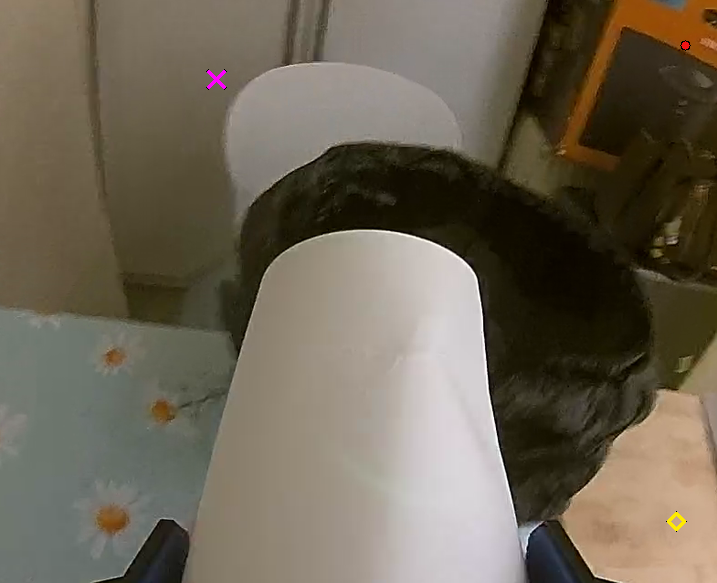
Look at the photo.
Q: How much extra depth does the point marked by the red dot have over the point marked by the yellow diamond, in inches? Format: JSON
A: {"answer_in": 18.6}
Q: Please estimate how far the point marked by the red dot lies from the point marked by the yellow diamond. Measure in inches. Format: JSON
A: {"answer_in": 34.7}
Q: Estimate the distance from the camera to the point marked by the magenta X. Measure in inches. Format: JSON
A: {"answer_in": 47.8}
